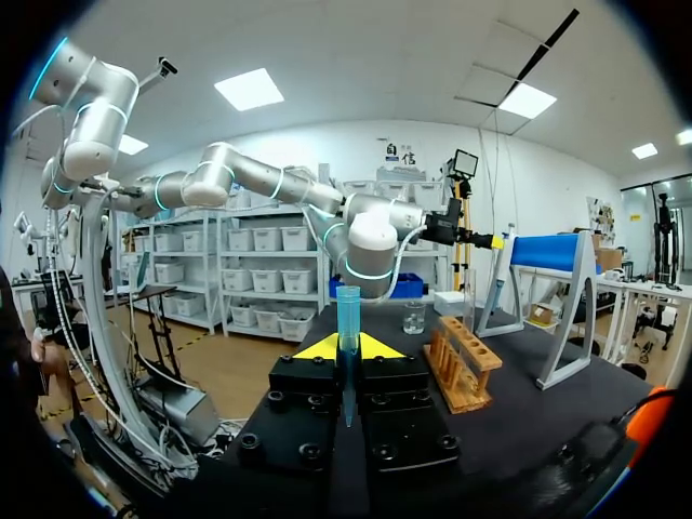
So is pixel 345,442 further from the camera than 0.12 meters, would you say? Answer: Yep.
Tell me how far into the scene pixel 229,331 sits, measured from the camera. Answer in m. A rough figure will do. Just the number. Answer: 2.3
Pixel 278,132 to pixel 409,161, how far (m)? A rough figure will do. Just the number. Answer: 1.8
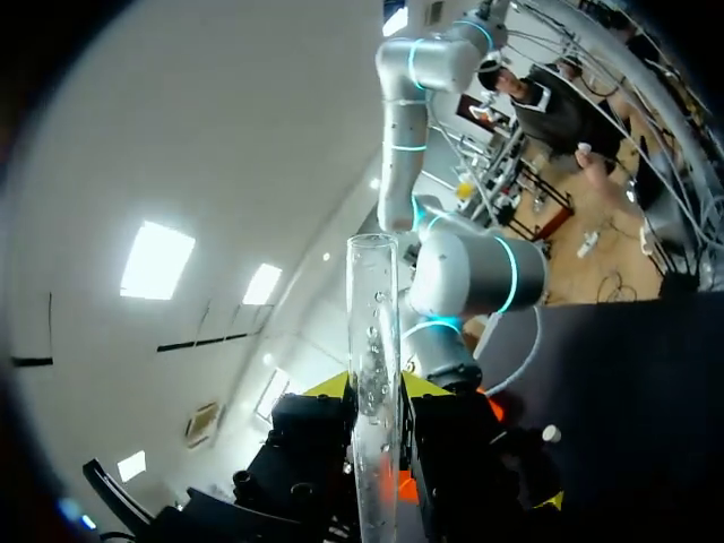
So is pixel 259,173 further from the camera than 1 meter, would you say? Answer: Yep.
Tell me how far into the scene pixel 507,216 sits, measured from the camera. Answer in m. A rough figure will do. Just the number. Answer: 3.3
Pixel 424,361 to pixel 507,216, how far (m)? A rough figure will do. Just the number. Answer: 3.9
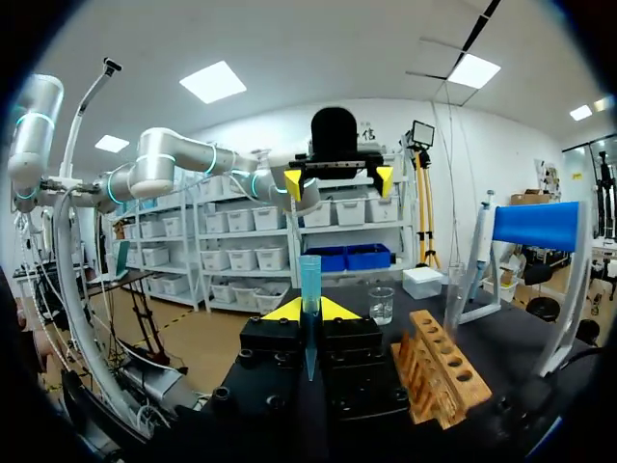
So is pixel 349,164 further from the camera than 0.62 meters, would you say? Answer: Nope.
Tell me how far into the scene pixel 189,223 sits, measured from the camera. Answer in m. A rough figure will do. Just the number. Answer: 2.3
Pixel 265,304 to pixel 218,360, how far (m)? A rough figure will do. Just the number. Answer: 0.8
